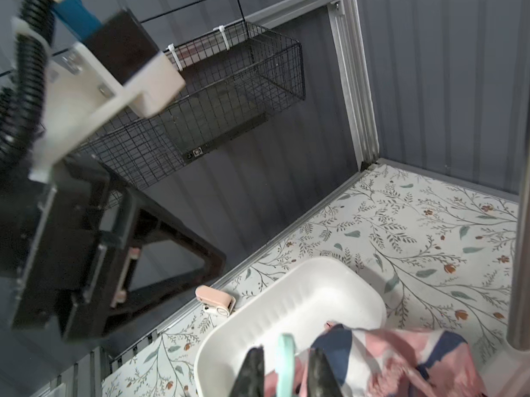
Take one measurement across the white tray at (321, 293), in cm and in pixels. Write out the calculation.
Physical size ~ 24.8 cm
Edges: (197, 383), (364, 280)
Size in pixels = sqrt((364 - 197)**2 + (383 - 280)**2) = 196 px
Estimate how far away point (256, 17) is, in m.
0.521
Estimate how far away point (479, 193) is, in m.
0.545
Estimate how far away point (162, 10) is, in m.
0.451
